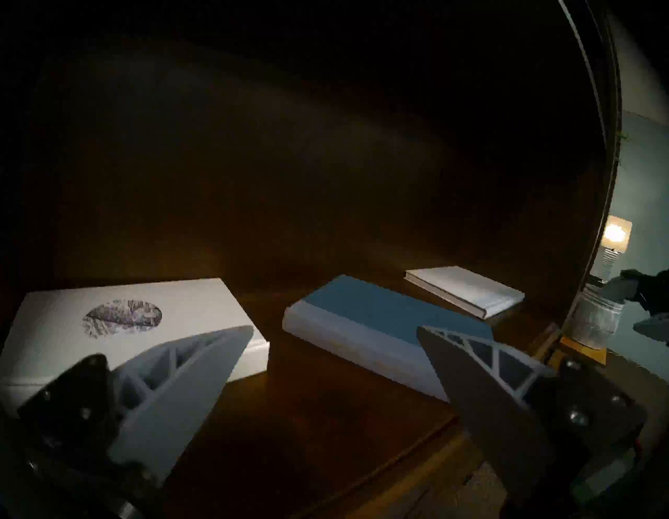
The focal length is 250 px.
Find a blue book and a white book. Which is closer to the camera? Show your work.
Blue book: pixel (365, 323), depth ≈ 29.5 cm
White book: pixel (477, 294), depth ≈ 50.1 cm
Compare the depths: 29.5 < 50.1
Answer: blue book
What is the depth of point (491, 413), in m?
0.063
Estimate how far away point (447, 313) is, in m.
0.360
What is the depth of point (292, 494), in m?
0.137
